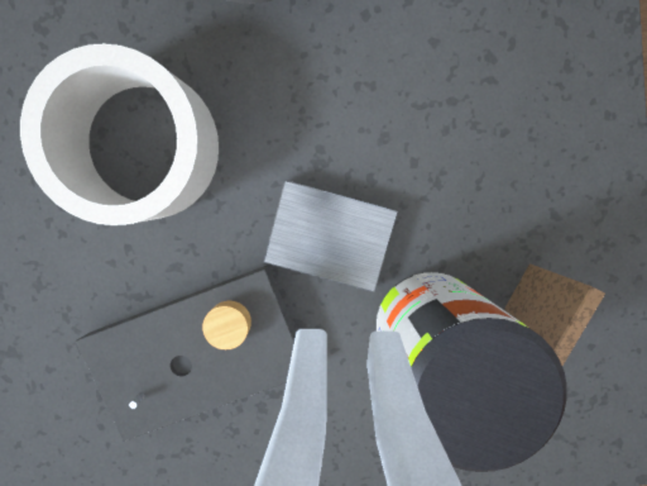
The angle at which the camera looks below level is 82 degrees.
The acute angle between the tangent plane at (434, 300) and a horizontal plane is 90 degrees.
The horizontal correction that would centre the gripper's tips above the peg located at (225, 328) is 8 centimetres.
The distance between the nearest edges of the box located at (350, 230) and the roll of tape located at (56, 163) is 5 centimetres.
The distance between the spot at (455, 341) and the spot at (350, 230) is 11 centimetres.
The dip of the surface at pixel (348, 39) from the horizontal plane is 0 degrees.
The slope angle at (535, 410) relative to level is 0 degrees.
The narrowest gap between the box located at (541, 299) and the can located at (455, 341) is 1 centimetre.
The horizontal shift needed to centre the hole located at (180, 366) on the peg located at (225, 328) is 5 centimetres.
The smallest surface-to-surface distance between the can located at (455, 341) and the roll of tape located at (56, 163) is 14 centimetres.
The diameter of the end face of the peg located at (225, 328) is 3 centimetres.
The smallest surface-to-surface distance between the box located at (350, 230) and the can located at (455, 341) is 1 centimetre.
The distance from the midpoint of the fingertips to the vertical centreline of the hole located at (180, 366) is 12 centimetres.
